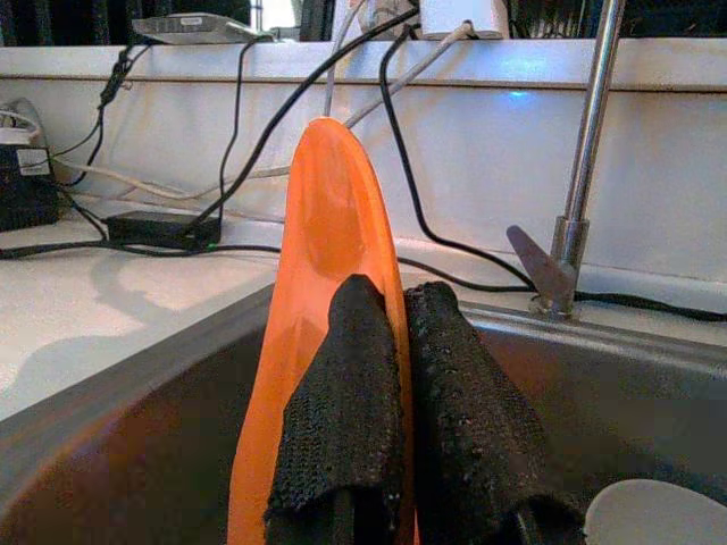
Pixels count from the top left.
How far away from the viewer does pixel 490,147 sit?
~17.5 inches
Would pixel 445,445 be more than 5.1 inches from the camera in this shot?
No
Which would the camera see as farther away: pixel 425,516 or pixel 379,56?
Pixel 379,56
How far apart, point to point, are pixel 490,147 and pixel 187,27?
~13.1 inches
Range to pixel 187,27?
~18.5 inches
